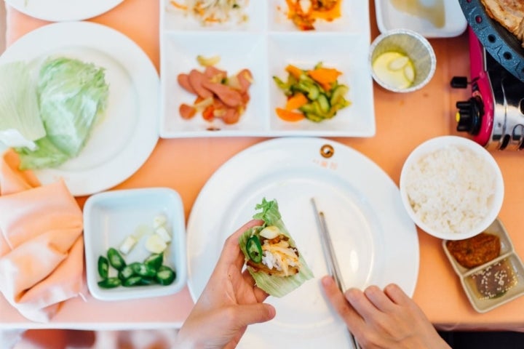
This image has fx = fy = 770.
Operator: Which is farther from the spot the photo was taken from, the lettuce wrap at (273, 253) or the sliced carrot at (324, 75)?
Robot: the sliced carrot
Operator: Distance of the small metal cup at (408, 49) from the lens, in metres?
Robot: Its depth is about 0.892 metres.
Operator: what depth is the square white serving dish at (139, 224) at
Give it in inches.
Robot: That's 33.9 inches.
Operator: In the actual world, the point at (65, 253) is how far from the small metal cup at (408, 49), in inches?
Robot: Around 17.6 inches, point to point.
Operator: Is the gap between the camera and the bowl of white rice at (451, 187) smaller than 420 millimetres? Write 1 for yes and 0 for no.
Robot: 0
